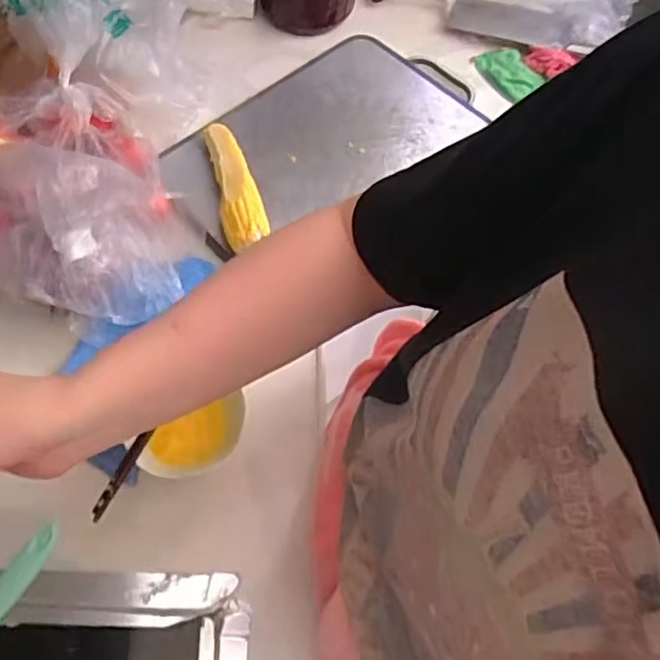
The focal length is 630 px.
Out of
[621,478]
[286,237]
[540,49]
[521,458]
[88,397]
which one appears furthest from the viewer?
[540,49]

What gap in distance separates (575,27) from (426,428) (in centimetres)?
85.5

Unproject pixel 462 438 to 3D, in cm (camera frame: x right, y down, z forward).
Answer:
(5.6, 4.5, 30.2)

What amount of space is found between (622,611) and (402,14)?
0.904 metres

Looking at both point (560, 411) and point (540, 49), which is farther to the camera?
point (540, 49)

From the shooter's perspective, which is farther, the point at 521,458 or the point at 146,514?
the point at 146,514

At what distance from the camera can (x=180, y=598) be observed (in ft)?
1.979

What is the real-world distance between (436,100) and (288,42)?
236 mm

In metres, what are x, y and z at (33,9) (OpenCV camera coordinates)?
(-0.341, -0.368, 0.638)

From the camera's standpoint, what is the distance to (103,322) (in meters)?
0.648

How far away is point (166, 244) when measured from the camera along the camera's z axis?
69.1 centimetres

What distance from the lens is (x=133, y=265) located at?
63.4 cm

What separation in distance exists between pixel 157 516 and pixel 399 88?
25.38 inches

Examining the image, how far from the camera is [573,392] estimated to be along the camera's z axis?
266 millimetres

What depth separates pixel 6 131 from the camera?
0.644 metres

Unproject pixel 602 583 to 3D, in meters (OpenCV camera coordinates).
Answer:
(0.097, 0.090, 0.266)

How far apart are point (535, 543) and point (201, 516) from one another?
0.545 m

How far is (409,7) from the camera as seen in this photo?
95.1 centimetres

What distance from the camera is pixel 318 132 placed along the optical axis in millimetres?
818

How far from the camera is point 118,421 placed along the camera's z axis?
0.359 metres

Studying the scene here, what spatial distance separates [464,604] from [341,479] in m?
0.188

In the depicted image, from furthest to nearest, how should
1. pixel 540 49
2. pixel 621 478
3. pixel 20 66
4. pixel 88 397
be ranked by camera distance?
pixel 540 49, pixel 20 66, pixel 88 397, pixel 621 478
